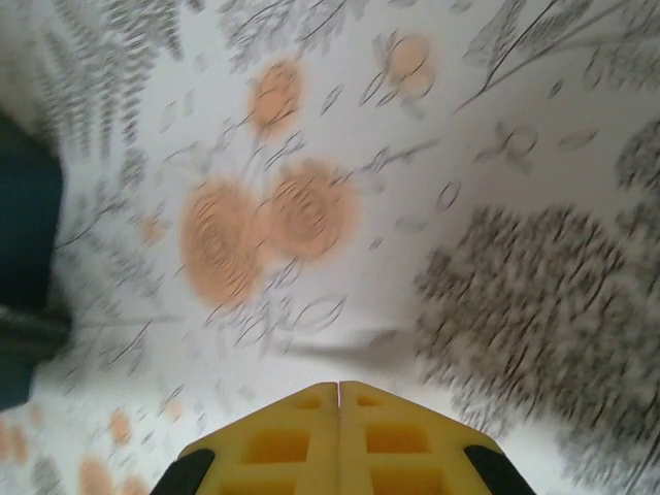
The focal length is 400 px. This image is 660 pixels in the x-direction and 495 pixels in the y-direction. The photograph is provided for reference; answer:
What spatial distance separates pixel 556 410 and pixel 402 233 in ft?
0.179

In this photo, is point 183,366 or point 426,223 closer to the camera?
point 426,223

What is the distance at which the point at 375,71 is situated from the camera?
108 millimetres

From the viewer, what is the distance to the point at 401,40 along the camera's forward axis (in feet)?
0.340

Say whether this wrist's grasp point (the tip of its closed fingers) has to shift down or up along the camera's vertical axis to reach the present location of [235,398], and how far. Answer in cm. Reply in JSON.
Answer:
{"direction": "down", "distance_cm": 2.0}

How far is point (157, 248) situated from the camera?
16.8cm

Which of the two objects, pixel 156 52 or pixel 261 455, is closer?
pixel 261 455

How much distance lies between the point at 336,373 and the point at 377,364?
15mm

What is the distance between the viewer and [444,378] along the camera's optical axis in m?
0.104

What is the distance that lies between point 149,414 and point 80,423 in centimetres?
7.1

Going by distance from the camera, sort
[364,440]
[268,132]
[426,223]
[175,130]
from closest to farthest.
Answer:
1. [364,440]
2. [426,223]
3. [268,132]
4. [175,130]

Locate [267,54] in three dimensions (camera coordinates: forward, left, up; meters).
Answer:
(0.128, 0.021, 0.062)

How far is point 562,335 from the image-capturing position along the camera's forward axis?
0.088m

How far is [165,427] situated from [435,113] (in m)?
0.167

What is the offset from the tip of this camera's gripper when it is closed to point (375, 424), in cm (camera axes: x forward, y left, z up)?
(-2.2, -0.6, 0.4)

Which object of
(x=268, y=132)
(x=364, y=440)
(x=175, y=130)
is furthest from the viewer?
(x=175, y=130)

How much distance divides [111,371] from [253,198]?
0.128 meters

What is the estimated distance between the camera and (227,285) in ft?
0.480

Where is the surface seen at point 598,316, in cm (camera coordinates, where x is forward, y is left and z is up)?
(8.4, -5.6, -1.5)

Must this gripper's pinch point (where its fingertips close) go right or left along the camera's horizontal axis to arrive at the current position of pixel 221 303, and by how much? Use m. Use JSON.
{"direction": "left", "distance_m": 0.043}

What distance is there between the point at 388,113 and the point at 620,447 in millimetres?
93

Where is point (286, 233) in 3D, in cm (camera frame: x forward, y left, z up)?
(12.9, 1.5, 0.4)

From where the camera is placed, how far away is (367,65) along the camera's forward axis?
0.109m

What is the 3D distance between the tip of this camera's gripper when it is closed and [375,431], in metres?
0.023

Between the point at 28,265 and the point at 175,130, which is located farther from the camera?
the point at 28,265

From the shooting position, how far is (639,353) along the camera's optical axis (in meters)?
0.081

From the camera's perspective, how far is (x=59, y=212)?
0.698 feet
